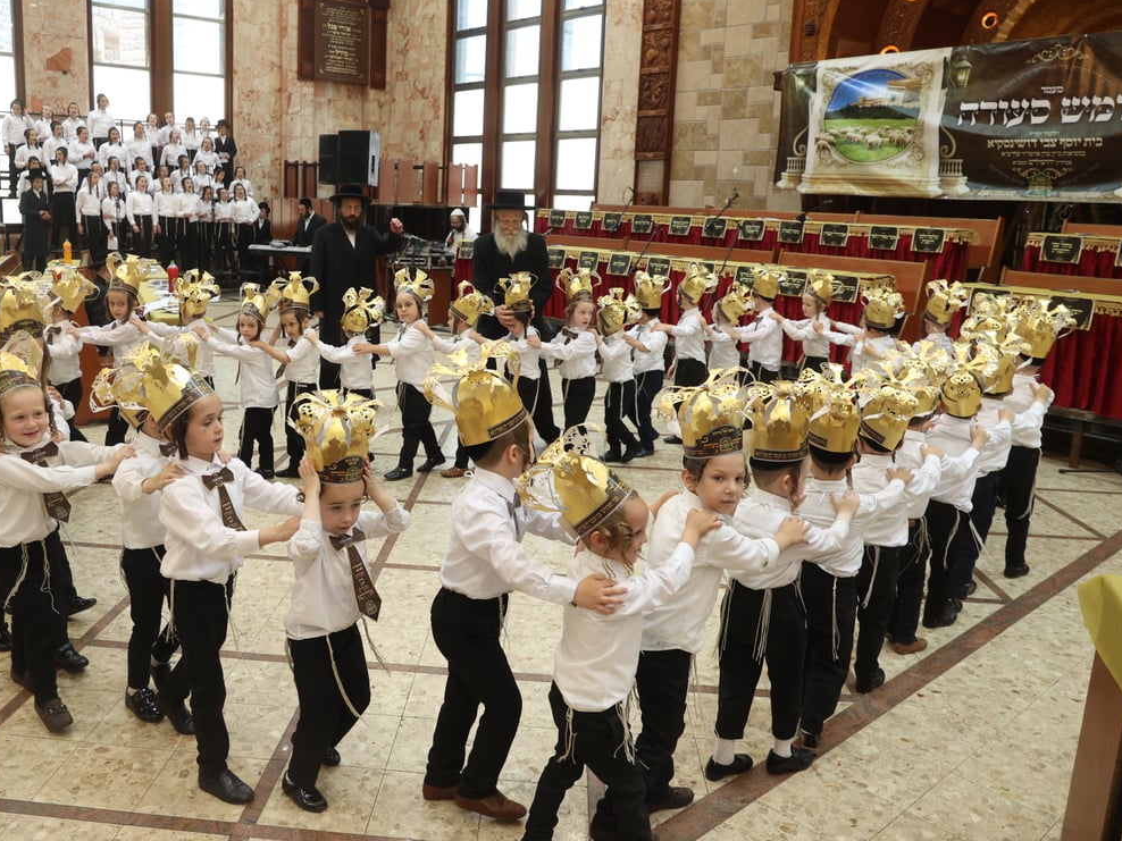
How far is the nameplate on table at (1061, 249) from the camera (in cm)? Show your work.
Edges: (1040, 248), (1082, 248)
Actual span: about 38.4 cm
Span in the image = 1082 - 1040 = 42 px
Focal length: about 930 px
Distance from the camera = focal length * actual span / span in the image = 930 * 38.4 / 42 = 850.3 cm
